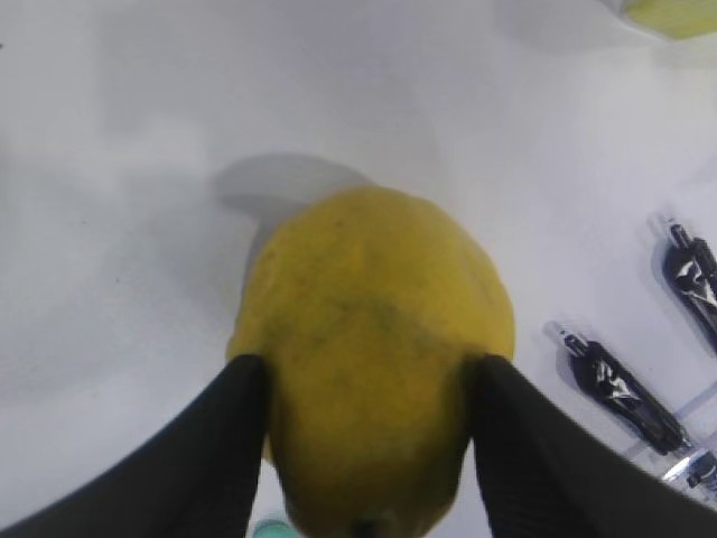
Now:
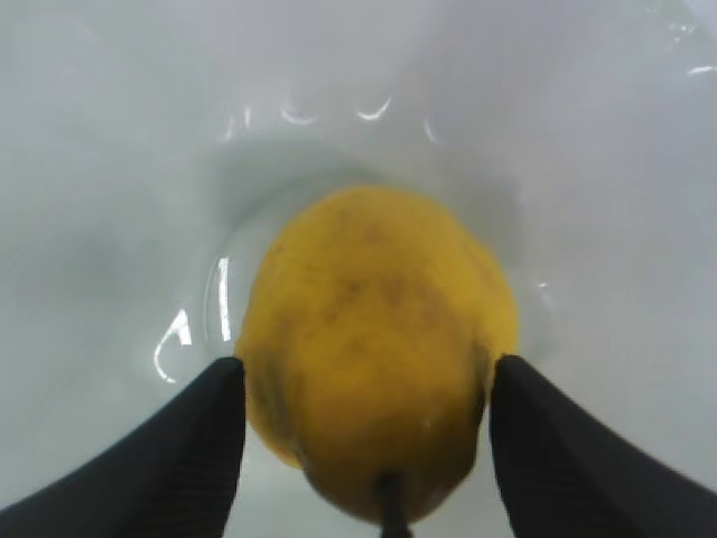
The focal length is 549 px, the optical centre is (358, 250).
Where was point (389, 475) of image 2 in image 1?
moved
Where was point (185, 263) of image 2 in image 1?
out of view
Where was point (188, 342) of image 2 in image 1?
out of view
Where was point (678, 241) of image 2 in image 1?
out of view
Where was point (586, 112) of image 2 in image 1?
out of view
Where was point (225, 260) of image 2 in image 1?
out of view
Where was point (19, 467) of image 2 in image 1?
out of view
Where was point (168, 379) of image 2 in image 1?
out of view
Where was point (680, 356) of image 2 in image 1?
out of view
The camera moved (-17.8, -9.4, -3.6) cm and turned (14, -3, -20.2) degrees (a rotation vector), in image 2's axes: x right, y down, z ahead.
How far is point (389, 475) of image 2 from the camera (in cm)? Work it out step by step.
Match in image 1: it moved, so can't triangulate
Depth by eye ≈ 9.9 cm
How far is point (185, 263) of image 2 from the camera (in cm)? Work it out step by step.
Match in image 1: out of view, so can't triangulate
Depth by eye ≈ 17.2 cm
